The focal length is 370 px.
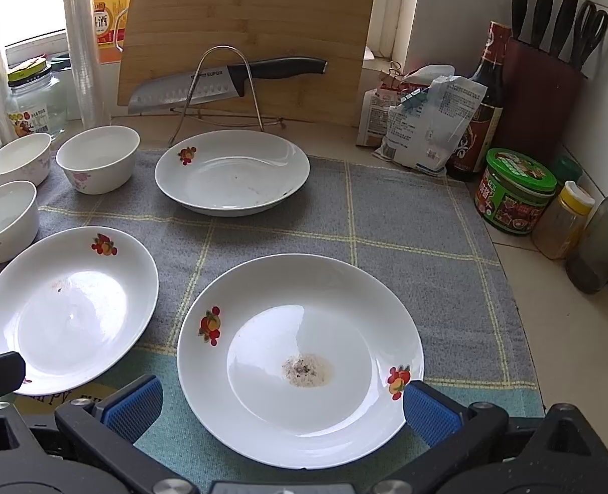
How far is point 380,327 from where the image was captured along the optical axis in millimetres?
298

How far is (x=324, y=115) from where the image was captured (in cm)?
48.5

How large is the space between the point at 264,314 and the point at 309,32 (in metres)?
0.374

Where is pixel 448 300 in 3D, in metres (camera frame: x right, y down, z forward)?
(0.143, 0.050, 0.349)

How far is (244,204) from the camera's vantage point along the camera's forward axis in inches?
16.31

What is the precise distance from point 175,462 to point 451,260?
1.100ft

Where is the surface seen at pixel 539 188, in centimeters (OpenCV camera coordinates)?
(28.9, -8.1, 39.1)

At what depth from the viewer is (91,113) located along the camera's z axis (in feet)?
1.680

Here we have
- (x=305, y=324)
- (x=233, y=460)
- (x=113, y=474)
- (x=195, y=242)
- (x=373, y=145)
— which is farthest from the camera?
(x=373, y=145)

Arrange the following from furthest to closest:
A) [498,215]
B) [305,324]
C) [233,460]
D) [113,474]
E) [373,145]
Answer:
[373,145] > [498,215] > [305,324] > [233,460] > [113,474]

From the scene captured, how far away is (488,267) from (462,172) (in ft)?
0.610

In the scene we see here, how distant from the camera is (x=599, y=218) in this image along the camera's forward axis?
1.153 feet

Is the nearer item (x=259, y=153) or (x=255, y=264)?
(x=255, y=264)

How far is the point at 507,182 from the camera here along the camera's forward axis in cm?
41.1

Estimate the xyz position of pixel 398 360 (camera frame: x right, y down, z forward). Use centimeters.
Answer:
(7.4, 8.6, 27.4)

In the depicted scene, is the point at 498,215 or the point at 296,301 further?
the point at 498,215

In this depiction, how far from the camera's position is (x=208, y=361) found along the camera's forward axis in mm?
264

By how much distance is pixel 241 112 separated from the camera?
1.621ft

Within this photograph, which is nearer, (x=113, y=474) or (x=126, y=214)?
(x=113, y=474)

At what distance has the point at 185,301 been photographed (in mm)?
317

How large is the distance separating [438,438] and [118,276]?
0.311 m

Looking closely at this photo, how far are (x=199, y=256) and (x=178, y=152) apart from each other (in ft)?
0.558

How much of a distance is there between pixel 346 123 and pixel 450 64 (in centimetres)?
21.6
